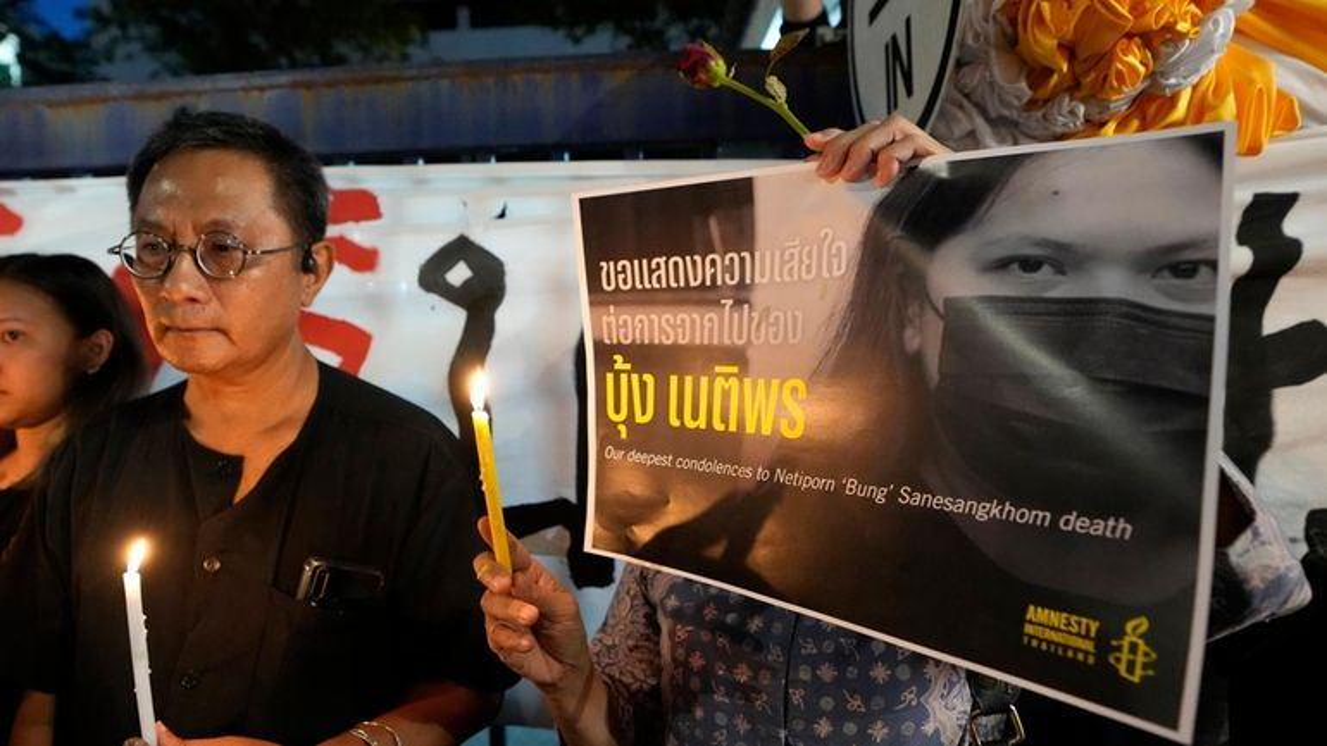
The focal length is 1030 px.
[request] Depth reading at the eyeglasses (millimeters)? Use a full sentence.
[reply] The camera sees the eyeglasses at a depth of 829 mm.
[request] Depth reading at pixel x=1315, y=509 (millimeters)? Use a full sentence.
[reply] The camera sees pixel x=1315, y=509 at a depth of 1113 mm.
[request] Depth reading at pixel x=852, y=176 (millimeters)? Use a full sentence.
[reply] The camera sees pixel x=852, y=176 at a depth of 593 mm.
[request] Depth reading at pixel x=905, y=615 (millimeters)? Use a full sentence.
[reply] The camera sees pixel x=905, y=615 at a depth of 583 mm.
